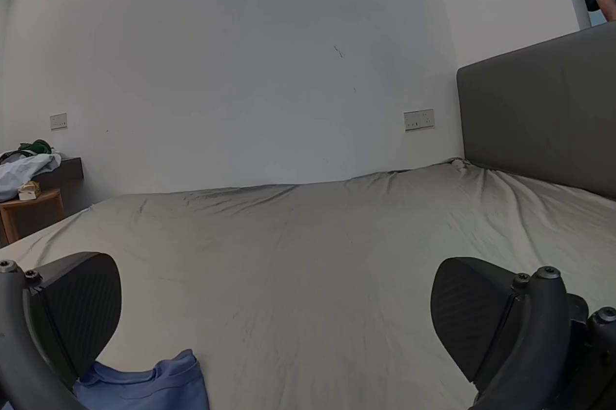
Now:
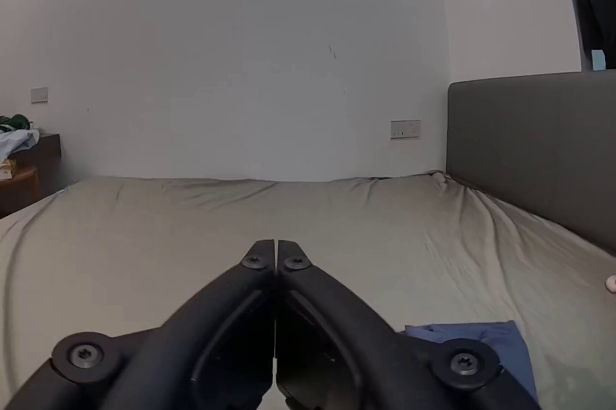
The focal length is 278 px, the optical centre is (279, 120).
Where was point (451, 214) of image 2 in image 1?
[472, 193]
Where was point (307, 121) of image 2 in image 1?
[321, 121]
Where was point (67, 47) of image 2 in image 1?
[82, 73]
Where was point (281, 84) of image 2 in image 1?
[292, 88]
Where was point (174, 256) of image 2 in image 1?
[197, 255]
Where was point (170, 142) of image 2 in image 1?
[190, 155]
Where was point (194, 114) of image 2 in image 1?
[210, 125]
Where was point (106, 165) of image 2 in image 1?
[128, 183]
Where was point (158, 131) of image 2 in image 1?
[176, 145]
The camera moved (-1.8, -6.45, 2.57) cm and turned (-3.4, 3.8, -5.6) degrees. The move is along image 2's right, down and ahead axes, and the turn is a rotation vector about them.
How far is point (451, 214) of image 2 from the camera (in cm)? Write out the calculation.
In image 1: (472, 193)
Lens distortion: too large to triangulate
Depth by eye ~ 85.5 cm
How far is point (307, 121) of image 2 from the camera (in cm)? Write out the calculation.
In image 1: (321, 121)
Lens distortion: small
With the camera's turn undone = (321, 121) rotated by (3.4, -3.8, 5.6) degrees = (303, 108)
Shift in y = 108 - 121 = -13 px
Pixels from centre = 108 - 120 = -12 px
Depth = (focal length * move down - pixels from centre * move ahead) / shift = (278 * (-6.45) - (-12) * 2.57) / (-13) = (-1793.1 - (-30.84)) / (-13) = -1762.26 / (-13) = 135.6 cm
